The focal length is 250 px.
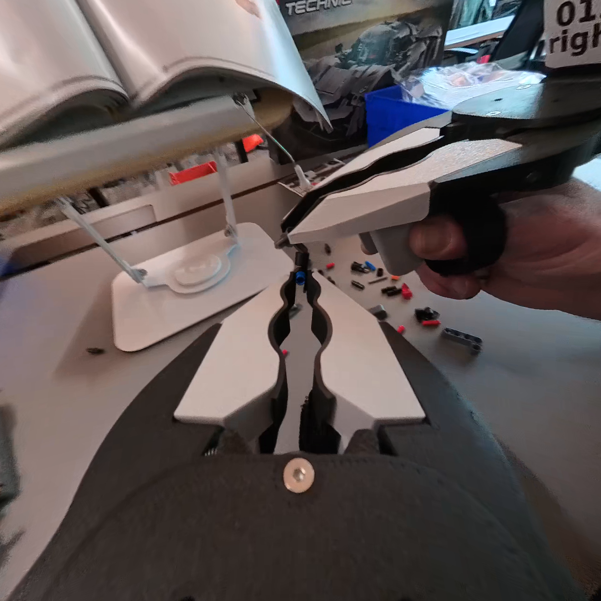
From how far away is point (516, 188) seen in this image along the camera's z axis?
0.101 m

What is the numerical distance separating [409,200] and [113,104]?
0.213 m

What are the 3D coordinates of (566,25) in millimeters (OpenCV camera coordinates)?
(122, -126, 116)

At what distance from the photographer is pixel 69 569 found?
0.039 meters

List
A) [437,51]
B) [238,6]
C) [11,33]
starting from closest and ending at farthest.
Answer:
[11,33] < [238,6] < [437,51]

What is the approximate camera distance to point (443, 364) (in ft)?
0.718

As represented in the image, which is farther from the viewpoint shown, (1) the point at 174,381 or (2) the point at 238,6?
(2) the point at 238,6

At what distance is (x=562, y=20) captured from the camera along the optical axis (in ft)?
0.379

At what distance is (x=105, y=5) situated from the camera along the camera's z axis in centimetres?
17.7

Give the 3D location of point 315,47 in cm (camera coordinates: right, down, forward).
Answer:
(2.8, -46.3, 46.2)

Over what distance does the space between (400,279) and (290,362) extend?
0.160m

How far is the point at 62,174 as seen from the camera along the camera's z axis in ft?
0.596

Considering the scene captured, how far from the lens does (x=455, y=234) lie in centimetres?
11.8

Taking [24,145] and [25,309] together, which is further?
[25,309]

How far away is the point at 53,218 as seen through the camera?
8.260 ft

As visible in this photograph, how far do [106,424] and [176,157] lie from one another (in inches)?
9.56

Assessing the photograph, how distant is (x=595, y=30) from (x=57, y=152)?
0.981 ft
